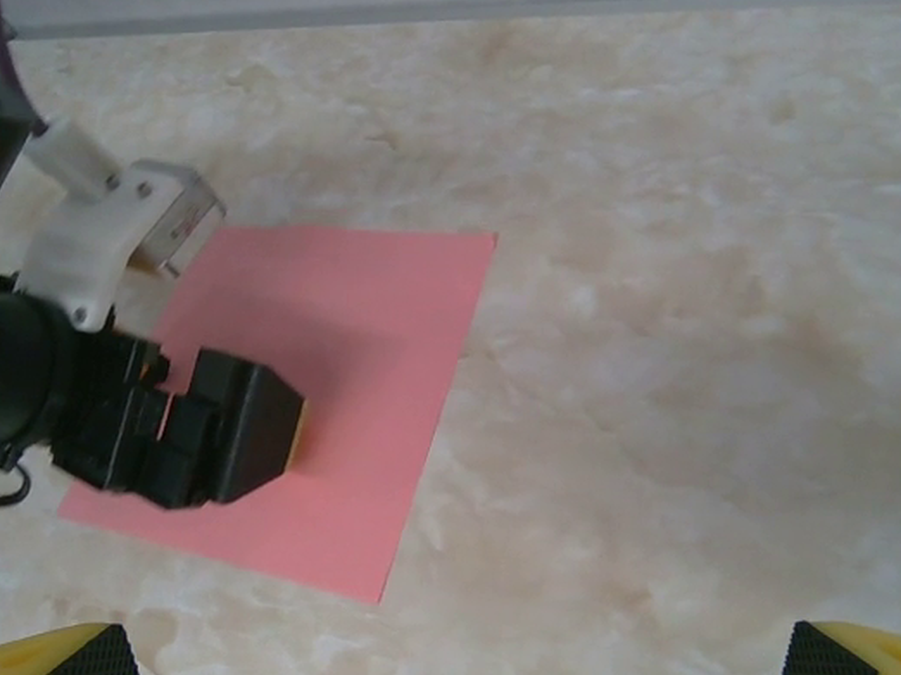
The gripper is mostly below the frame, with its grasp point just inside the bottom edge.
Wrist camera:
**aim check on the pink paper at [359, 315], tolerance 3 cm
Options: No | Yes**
No

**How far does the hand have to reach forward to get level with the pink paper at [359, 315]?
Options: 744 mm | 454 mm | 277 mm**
277 mm

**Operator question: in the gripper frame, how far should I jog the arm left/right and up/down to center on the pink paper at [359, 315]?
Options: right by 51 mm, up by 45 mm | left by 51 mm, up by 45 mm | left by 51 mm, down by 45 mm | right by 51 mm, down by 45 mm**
left by 51 mm, down by 45 mm

